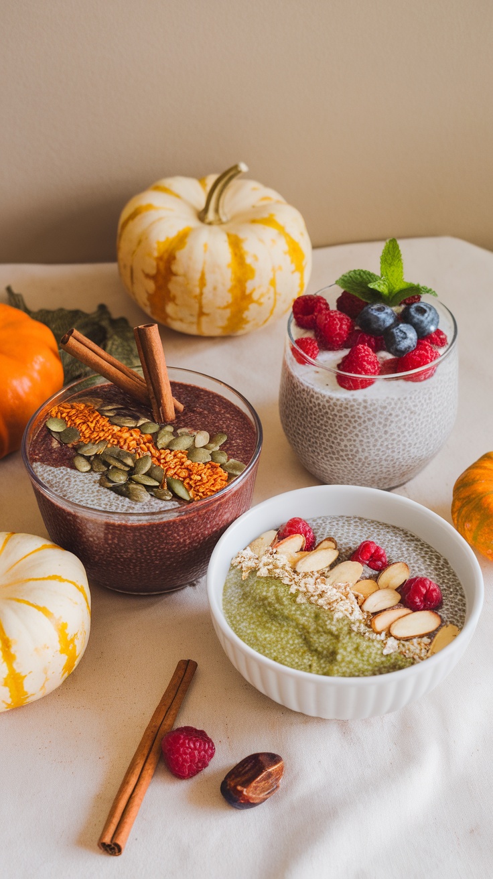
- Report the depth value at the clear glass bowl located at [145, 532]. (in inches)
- 19.9 in
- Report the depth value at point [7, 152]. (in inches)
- 30.9 in
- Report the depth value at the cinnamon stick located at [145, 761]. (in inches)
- 18.9 in
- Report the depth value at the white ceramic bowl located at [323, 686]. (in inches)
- 18.1 in
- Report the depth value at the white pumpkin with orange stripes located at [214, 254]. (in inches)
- 27.4 in
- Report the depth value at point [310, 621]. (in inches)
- 19.2 in
